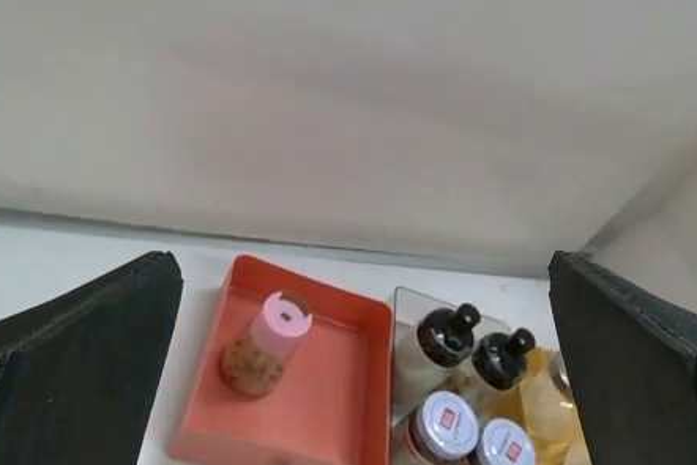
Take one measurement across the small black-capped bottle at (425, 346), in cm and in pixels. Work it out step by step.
True span ~ 5.5 cm
Edges: (410, 331), (449, 370)
Apparent span = sqrt((449 - 410)**2 + (370 - 331)**2) = 55 px
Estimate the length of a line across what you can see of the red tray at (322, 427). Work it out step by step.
True span ~ 19.0 cm
Edges: (203, 354), (388, 415)
Apparent span = sqrt((388 - 203)**2 + (415 - 354)**2) = 195 px
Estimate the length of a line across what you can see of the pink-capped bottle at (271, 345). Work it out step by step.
True span ~ 4.6 cm
Edges: (249, 327), (288, 359)
Apparent span = sqrt((288 - 249)**2 + (359 - 327)**2) = 50 px
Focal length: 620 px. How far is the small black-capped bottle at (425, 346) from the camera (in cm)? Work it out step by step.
Distance from the camera = focal length * true span / apparent span = 620 * 5.5 / 55 = 62.0 cm
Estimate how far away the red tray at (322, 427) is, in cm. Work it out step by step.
Distance from the camera = focal length * true span / apparent span = 620 * 19.0 / 195 = 60.4 cm
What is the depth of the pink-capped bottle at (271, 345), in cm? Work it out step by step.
Distance from the camera = focal length * true span / apparent span = 620 * 4.6 / 50 = 57.0 cm
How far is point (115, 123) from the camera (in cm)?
56.4
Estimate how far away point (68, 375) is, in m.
0.098
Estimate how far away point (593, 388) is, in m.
0.120
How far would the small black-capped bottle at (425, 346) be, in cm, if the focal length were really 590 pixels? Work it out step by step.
Distance from the camera = focal length * true span / apparent span = 590 * 5.5 / 55 = 59.0 cm
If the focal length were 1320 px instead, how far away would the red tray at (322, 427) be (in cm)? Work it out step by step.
Distance from the camera = focal length * true span / apparent span = 1320 * 19.0 / 195 = 128.6 cm
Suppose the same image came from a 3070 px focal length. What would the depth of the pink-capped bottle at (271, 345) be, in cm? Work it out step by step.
Distance from the camera = focal length * true span / apparent span = 3070 * 4.6 / 50 = 282.4 cm
